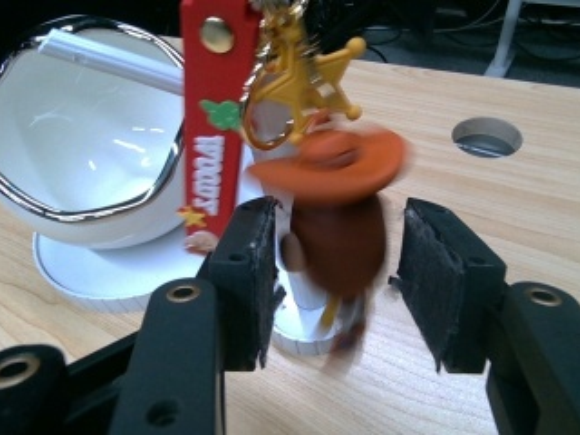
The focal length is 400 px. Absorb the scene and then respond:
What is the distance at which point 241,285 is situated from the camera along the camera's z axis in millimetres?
75

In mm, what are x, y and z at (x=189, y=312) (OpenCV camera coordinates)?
(-16, 16, 65)

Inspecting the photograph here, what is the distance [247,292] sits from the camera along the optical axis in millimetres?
75

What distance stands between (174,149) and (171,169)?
0.034 ft

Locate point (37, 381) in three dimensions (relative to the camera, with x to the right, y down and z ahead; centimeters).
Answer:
(-3.4, 2.2, 5.5)

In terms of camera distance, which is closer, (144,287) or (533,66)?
(144,287)

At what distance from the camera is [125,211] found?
0.203 m

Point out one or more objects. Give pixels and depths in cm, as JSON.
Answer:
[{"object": "orange hat", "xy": [334, 180], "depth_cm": 7.9}]

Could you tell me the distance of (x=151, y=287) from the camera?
0.235m

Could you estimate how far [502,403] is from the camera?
6.5 cm

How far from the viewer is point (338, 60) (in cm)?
9.0

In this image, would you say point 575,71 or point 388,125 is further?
point 575,71

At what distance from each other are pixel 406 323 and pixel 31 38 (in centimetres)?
25.0

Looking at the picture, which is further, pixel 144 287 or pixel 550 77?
pixel 550 77

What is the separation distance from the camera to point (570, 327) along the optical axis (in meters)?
0.058

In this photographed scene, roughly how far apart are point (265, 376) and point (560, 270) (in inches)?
6.72

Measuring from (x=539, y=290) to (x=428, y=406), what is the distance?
13.5 cm

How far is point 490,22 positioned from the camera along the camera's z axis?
161.7 cm
